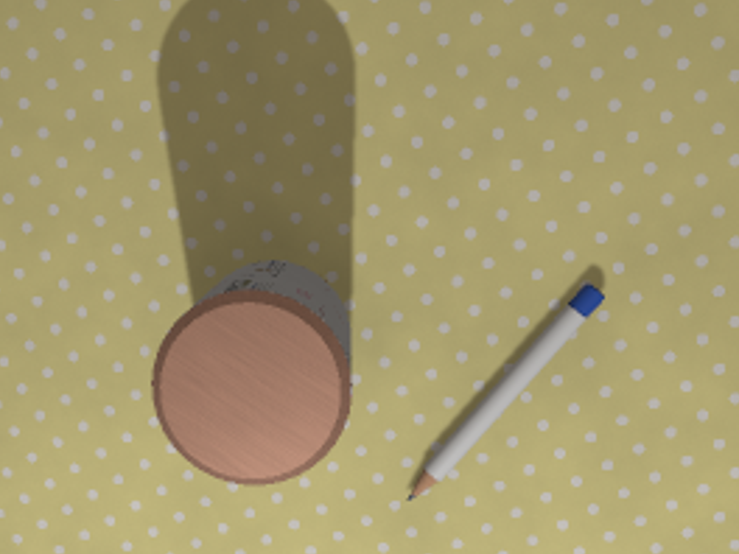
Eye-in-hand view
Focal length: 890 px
From where this photo was taken, how far away is the point at x=284, y=116? Answer in inches. Leave out the unit.

16.3

How much distance separates the camera from the can near x=256, y=376? Answer in inches. Leave out the unit.

12.4

What distance is there between the pen near x=510, y=387 and the can near x=256, y=376? Answer in inches. Leave out the unit.

5.9

